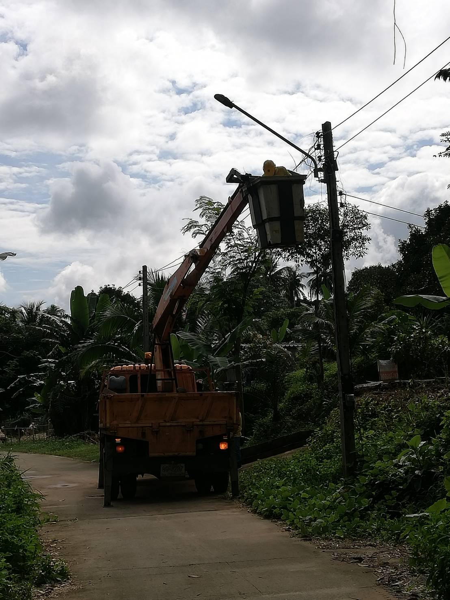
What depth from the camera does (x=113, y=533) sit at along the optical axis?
8.86m

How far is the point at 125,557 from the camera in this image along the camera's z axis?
7.31 metres

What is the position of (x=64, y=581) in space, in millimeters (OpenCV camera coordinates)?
(-1524, 2666, 6398)

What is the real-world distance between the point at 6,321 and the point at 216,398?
3947 centimetres

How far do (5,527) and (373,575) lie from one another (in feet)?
12.0

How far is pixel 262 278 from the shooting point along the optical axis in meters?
22.7

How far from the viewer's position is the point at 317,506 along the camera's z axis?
927 centimetres

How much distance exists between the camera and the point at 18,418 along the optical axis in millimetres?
44031

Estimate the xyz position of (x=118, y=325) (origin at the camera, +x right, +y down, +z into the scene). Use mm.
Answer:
(-3582, 849, 22750)

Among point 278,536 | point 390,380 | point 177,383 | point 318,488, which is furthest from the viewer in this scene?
point 390,380

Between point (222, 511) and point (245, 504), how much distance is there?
703 millimetres

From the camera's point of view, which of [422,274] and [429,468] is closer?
[429,468]

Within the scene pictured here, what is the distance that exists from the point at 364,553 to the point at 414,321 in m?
11.3

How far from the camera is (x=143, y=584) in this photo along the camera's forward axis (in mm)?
6102

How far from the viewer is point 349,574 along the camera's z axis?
6.27 metres

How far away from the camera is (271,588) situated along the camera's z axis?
5848 mm

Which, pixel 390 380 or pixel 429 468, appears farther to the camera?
pixel 390 380

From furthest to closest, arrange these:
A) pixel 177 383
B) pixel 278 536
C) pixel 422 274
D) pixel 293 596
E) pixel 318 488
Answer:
pixel 422 274 → pixel 177 383 → pixel 318 488 → pixel 278 536 → pixel 293 596

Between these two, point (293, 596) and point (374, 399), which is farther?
point (374, 399)

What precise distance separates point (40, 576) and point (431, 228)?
25.5 metres

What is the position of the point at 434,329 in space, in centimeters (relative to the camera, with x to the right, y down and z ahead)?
(603, 85, 1939)

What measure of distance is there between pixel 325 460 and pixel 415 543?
6989 millimetres

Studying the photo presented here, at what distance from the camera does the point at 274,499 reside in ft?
33.7
